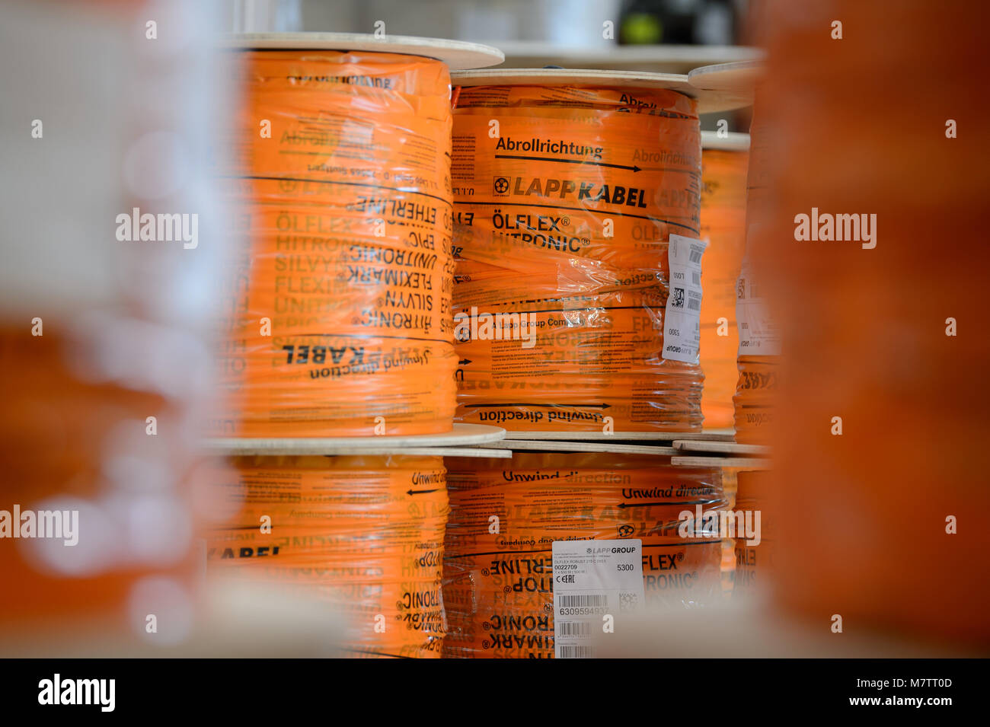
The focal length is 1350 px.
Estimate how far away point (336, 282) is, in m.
1.736
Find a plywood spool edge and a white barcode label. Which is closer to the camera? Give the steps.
Plywood spool edge: pixel (356, 443), depth ≈ 168.7 cm
White barcode label: pixel (683, 300), depth ≈ 211.3 cm
Depths: 168.7 < 211.3
Answer: plywood spool edge
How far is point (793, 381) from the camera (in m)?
1.149
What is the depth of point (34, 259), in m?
1.054
